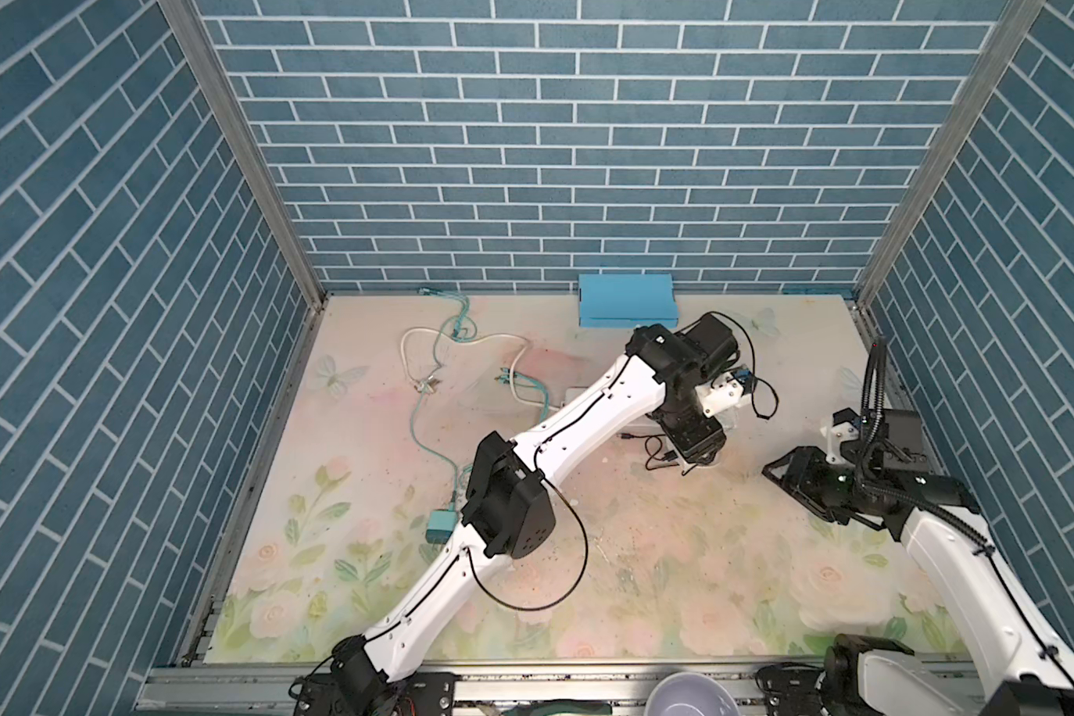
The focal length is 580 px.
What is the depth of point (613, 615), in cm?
82.7
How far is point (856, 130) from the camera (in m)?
0.99
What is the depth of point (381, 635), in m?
0.65
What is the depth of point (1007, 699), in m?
0.40
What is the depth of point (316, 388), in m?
1.09
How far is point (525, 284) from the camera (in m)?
1.27
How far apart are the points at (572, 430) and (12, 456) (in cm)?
56.6
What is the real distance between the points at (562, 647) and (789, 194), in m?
0.88
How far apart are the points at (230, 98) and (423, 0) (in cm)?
36.4
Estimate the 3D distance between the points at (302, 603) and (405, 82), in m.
0.81
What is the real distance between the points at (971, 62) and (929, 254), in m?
0.33
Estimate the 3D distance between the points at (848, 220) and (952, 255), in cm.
19.9
